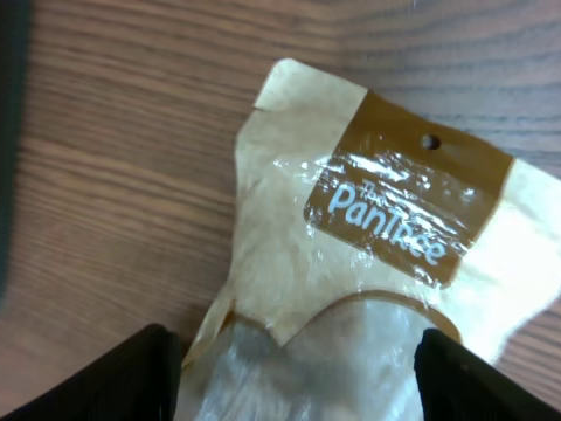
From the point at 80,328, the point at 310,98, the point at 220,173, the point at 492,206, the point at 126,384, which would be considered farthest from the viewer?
the point at 80,328

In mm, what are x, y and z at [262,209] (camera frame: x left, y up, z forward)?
(7, 0, 159)

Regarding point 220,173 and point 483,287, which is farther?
point 220,173

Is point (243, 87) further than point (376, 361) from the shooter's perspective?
Yes

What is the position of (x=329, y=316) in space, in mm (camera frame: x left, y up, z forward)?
(-21, -45, 161)

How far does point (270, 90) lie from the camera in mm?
177

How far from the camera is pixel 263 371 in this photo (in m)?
0.158

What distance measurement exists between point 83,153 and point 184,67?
74mm

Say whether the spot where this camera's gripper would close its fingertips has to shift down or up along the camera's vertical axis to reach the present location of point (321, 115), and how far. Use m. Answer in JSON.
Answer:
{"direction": "up", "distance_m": 0.075}

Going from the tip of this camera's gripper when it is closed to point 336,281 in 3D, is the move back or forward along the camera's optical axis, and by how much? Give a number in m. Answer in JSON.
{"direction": "forward", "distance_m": 0.064}

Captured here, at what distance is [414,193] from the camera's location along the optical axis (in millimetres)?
154

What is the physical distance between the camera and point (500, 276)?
0.155m

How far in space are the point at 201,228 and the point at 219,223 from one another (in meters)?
0.010

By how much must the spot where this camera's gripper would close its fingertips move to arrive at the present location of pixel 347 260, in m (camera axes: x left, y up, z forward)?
(-0.026, 0.013, 0.064)

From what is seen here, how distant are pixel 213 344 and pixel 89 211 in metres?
0.108

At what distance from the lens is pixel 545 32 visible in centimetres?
15.2

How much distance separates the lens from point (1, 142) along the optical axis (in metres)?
0.204

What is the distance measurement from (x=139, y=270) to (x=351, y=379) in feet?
0.407

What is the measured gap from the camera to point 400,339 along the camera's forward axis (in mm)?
161

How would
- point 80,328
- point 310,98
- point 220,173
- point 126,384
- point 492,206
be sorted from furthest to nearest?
1. point 80,328
2. point 220,173
3. point 310,98
4. point 492,206
5. point 126,384

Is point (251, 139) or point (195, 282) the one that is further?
point (195, 282)

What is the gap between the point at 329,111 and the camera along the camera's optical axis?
16.5cm

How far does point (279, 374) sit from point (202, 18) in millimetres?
169

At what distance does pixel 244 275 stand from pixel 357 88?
0.097 m

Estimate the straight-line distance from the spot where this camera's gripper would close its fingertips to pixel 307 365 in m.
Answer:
0.076

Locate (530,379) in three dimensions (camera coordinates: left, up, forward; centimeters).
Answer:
(-11.6, -7.8, 17.0)

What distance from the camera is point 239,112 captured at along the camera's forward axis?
186 millimetres
